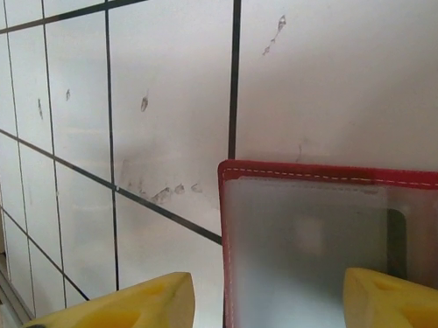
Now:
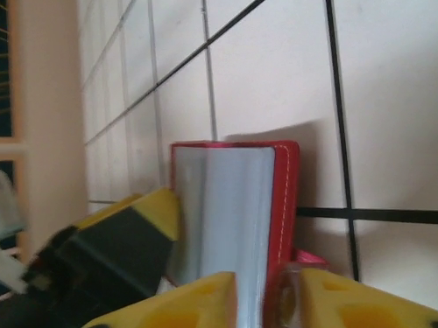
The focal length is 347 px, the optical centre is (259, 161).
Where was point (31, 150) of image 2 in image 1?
out of view
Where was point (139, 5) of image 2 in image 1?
out of view
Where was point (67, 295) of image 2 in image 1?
out of view
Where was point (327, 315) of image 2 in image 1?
on the gripper
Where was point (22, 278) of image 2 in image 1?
out of view
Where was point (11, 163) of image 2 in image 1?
out of view
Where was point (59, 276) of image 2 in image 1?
out of view
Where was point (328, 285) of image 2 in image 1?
on the gripper
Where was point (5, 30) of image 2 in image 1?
out of view
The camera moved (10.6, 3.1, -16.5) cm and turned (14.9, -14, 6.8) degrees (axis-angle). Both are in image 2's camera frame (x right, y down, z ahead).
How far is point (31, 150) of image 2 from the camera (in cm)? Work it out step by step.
In image 1: out of view, so can't triangulate
Estimated depth ~ 63.4 cm
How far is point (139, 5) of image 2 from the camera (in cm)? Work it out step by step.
In image 1: out of view, so can't triangulate
Estimated depth ~ 32.2 cm
